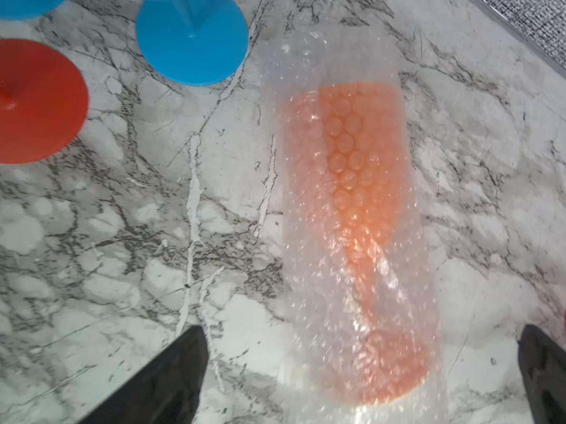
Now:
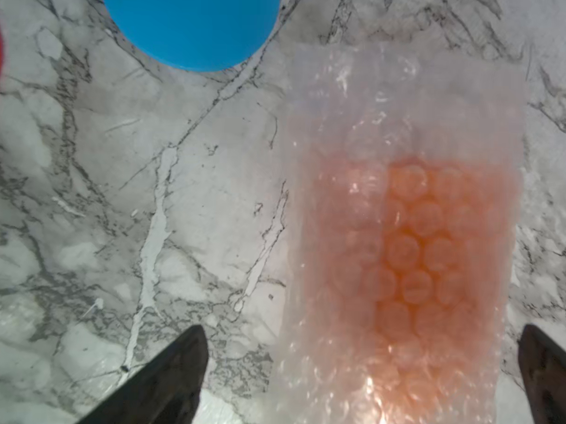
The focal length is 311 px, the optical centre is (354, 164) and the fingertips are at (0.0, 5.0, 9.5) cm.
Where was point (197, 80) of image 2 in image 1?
[205, 91]
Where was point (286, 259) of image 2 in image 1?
[281, 196]
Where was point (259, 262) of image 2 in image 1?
[264, 201]
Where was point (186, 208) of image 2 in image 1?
[211, 171]
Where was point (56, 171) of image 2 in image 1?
[127, 161]
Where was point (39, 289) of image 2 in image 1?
[125, 239]
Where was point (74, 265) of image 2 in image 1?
[145, 219]
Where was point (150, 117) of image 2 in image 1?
[179, 118]
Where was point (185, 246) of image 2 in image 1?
[214, 196]
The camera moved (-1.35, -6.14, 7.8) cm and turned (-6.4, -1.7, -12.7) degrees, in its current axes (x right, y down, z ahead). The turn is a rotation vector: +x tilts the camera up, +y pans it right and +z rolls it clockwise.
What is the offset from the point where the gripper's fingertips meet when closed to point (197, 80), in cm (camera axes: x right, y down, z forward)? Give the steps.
In image 1: (205, 91)
Lens distortion: small
With the camera's turn undone = (205, 91) rotated by (6.4, 1.7, 12.7) degrees = (235, 23)
Shift in y = 23 - 80 = -57 px
Pixels from centre = 23 - 164 = -141 px
Depth = (focal length × move down - pixels from centre × move ahead) / shift = (311 × (-6.14) - (-141) × 7.8) / (-57) = (-1909.54 - (-1099.8)) / (-57) = -809.74 / (-57) = 14.2 cm
Right of the camera ≈ -7.2 cm
Down from the camera ≈ -3.6 cm
Offset = (right, down, depth) - fingertips = (-7.2, -3.6, 14.2) - (0.0, 5.0, 9.5) = (-7.2, -8.6, 4.7) cm
Would closing now pinch that exact spot? no
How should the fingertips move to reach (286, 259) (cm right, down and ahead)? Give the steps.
In image 1: (281, 196)
Lens distortion: small
With the camera's turn undone = (281, 196) rotated by (6.4, 1.7, 12.7) degrees = (289, 146)
Shift in y = 146 - 259 = -113 px
Pixels from centre = 146 - 164 = -18 px
Depth = (focal length × move down - pixels from centre × move ahead) / shift = (311 × (-6.14) - (-18) × 7.8) / (-113) = (-1909.54 - (-140.4)) / (-113) = -1769.14 / (-113) = 15.7 cm
Right of the camera ≈ -3.5 cm
Down from the camera ≈ 4.5 cm
Offset = (right, down, depth) - fingertips = (-3.5, 4.5, 15.7) - (0.0, 5.0, 9.5) = (-3.5, -0.5, 6.2) cm
Would closing now pinch that exact spot? no
